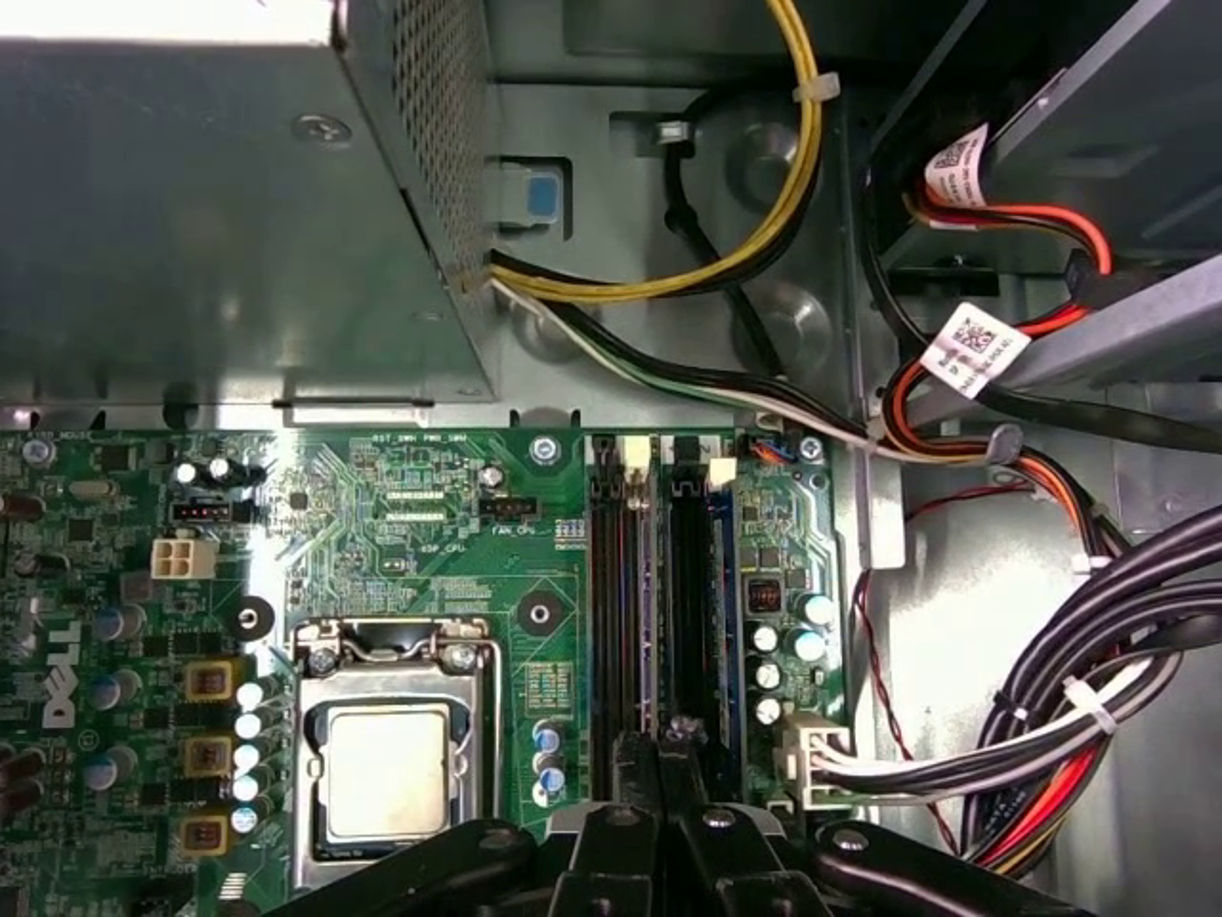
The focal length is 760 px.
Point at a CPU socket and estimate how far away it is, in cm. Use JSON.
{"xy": [396, 759], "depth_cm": 18.8}
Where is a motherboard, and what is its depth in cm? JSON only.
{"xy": [298, 650], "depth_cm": 19.1}
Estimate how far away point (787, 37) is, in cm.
15.0
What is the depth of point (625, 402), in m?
0.217
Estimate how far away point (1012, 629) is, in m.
0.224
